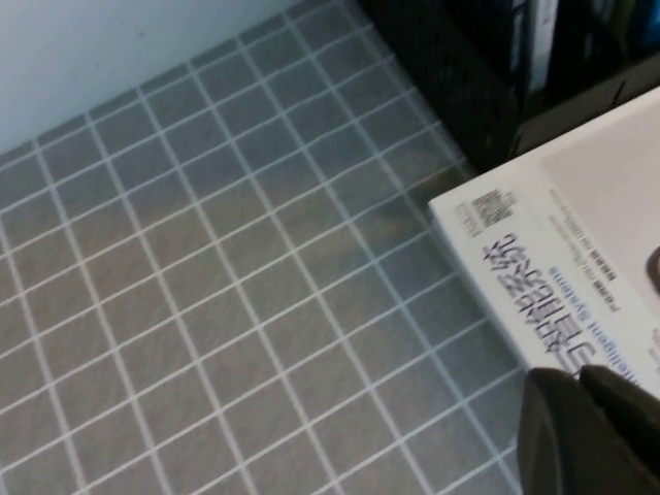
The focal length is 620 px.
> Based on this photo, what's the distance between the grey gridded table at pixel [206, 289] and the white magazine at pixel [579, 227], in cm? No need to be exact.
28 centimetres
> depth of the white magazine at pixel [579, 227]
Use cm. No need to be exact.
44 centimetres
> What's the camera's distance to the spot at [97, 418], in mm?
455 millimetres
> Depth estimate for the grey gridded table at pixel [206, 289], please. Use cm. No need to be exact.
50 centimetres
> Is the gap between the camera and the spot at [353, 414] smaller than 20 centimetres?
No
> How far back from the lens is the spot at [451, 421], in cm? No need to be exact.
43 centimetres
